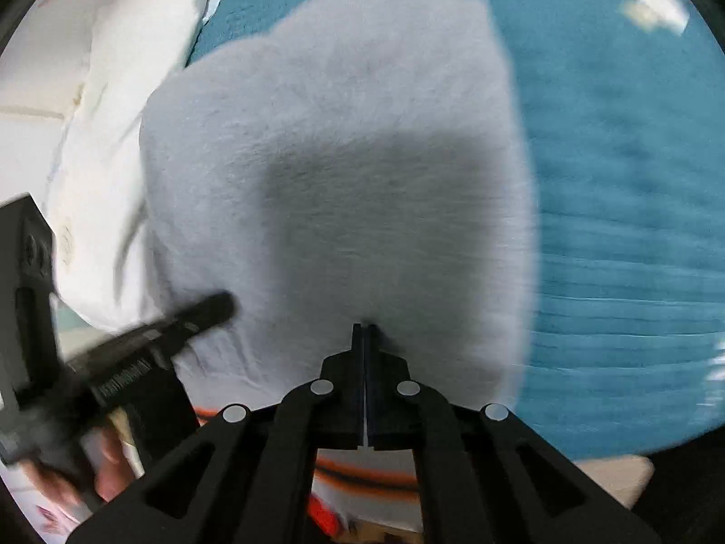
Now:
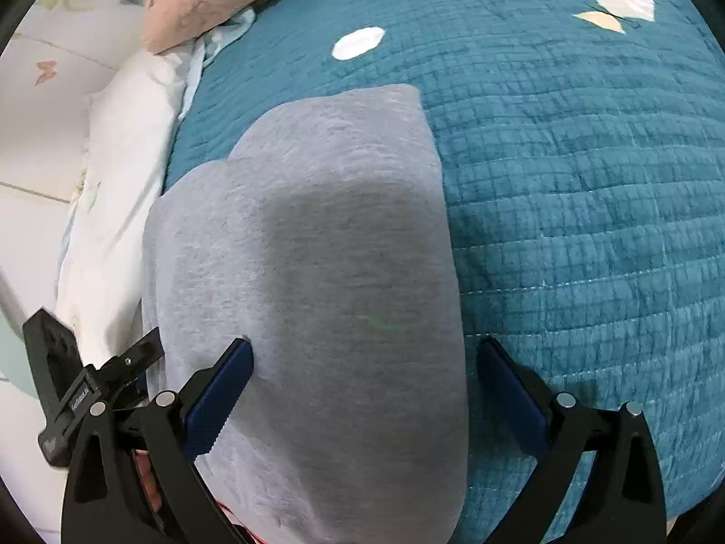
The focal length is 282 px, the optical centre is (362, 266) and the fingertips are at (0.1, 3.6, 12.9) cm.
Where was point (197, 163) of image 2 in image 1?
[228, 44]
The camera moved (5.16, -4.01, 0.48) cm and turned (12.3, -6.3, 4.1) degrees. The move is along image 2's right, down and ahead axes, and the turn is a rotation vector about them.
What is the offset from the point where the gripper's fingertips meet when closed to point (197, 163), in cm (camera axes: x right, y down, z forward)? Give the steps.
In image 1: (228, 44)
Lens distortion: significant, but it mostly cancels in the depth
Corrected for the turn = (228, 44) rotated by (-12.3, 6.3, -4.1) degrees = (267, 143)
Shift in x = 267 − 197 = 70 px
Pixels from centre = 267 − 362 = -95 px
Depth = (focal length × move right − pixels from centre × move ahead) ÷ shift = (282 × 5.16 − (-95) × 0.48) ÷ 70 = (1455.12 − (-45.6)) ÷ 70 = 1500.72 ÷ 70 = 21.4 cm
Right of the camera ≈ -15.1 cm
Down from the camera ≈ -9.4 cm
From the fingertips = (right, down, depth) − fingertips = (-15.1, -9.4, 21.4) − (0.1, 3.6, 12.9) = (-15.2, -13.0, 8.5) cm
If I closed now, would that point be between the fingertips? no
